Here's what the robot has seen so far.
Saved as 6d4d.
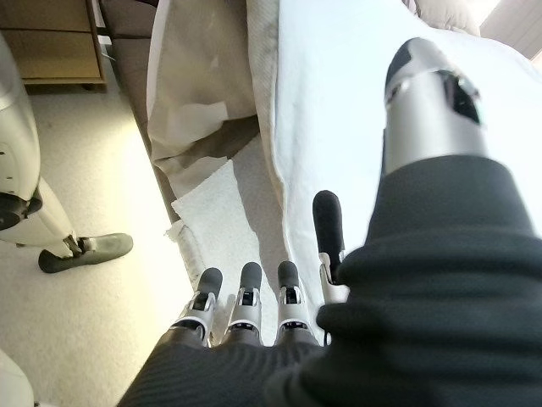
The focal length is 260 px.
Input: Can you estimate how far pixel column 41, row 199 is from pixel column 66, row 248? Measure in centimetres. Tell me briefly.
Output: Best guess: 17.9cm.
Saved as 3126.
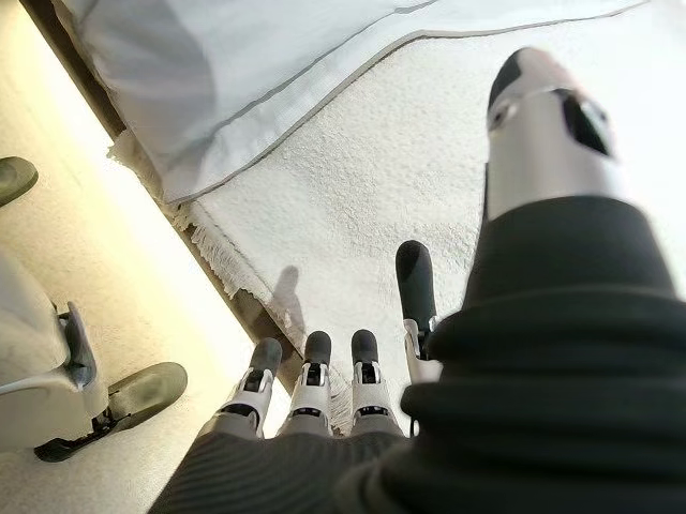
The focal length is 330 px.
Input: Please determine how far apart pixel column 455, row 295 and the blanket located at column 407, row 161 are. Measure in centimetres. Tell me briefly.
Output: approx 12.9cm
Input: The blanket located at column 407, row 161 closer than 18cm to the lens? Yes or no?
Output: No
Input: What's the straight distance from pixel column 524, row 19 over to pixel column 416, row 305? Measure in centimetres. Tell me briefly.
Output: About 35.3cm apart.
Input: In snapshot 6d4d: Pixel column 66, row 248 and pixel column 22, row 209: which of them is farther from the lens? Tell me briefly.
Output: Pixel column 66, row 248 is the more distant one.
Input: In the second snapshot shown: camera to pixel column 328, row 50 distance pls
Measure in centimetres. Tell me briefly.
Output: I'd estimate 29.7cm.
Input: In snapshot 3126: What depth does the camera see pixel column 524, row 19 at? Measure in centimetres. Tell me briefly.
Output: It's roughly 32.2cm from the lens.
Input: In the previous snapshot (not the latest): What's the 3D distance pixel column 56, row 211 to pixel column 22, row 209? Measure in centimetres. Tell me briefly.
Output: About 7.9cm, straight-line.
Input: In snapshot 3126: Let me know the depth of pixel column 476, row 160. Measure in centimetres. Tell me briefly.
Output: Its depth is about 29.0cm.
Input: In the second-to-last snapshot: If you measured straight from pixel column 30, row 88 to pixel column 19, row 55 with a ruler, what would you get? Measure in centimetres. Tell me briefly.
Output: Looks like 14.3cm.
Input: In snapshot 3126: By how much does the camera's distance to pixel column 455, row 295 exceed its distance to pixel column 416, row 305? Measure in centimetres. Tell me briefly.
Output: Pixel column 455, row 295 sits 18.6cm further back.
